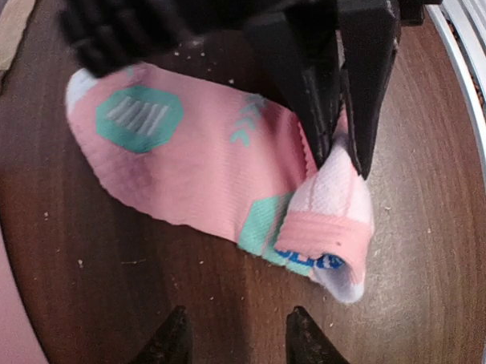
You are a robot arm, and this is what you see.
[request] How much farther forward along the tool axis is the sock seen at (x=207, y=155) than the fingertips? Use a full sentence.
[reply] In the pointing direction, the distance still to close between the jaws and the sock seen at (x=207, y=155) is 7.8 centimetres.
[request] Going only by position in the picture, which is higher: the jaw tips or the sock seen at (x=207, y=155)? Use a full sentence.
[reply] The sock seen at (x=207, y=155) is higher in the picture.
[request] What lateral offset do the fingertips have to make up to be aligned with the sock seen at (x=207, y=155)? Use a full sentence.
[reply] In the left-right direction, the sock seen at (x=207, y=155) is displaced from the claw by 1.8 centimetres left.
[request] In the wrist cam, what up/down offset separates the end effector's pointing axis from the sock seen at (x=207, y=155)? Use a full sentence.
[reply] In the wrist view, the vertical jog that puts the tool tip in line with the sock seen at (x=207, y=155) is 3.7 centimetres up.
